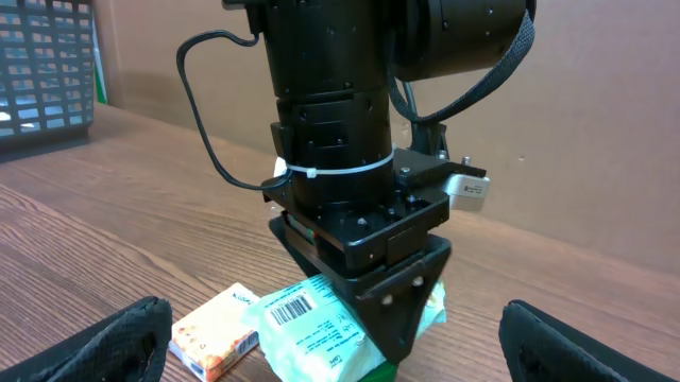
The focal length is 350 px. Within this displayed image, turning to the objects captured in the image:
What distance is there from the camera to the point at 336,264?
0.16 meters

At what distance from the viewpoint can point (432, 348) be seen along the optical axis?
1.060 ft

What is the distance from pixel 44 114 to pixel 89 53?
0.428ft

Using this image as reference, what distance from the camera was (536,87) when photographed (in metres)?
0.51

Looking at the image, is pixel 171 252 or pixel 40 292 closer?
pixel 40 292

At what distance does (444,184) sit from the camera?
8.00 inches

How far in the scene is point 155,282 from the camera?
1.153ft

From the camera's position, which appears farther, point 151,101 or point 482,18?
point 151,101

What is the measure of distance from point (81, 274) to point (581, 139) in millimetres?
659

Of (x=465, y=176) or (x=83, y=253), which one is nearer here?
(x=465, y=176)

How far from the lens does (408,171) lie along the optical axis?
18.2cm

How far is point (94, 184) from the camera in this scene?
519 mm

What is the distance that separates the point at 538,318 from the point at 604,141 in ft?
1.78

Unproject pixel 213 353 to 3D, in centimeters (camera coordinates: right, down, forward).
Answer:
(-9.4, 12.5, 26.1)

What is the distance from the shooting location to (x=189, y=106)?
81.3 cm

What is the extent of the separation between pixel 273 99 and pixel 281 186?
0.55 meters

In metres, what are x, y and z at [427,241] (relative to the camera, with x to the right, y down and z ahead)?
(0.047, 0.027, 0.180)
